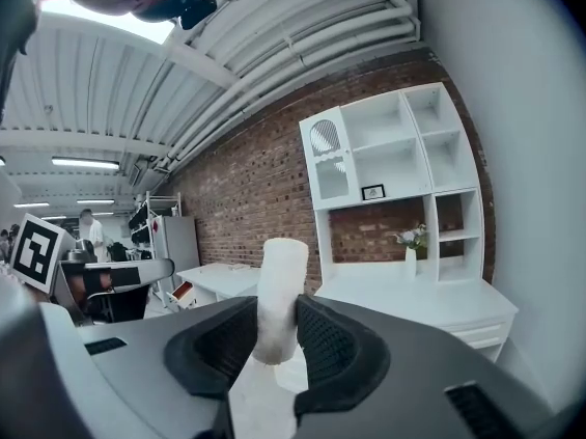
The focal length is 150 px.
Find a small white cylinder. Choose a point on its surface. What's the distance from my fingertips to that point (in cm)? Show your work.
Where the fingertips would meet: pixel (269, 289), depth: about 10.7 cm
Small white cylinder: pixel (280, 299), depth: about 9.7 cm
Ahead = object depth - fingertip depth = 9.7 - 10.7 = -1.0 cm
Right of the fingertips: about 0.8 cm
Down from the fingertips: about 0.2 cm
Distance = sqrt(ahead^2 + right^2 + down^2) = sqrt((-1.0)^2 + 0.8^2 + 0.2^2) = 1.3 cm
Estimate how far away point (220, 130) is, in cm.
178.1
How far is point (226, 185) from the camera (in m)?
1.928
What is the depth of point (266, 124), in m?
1.569
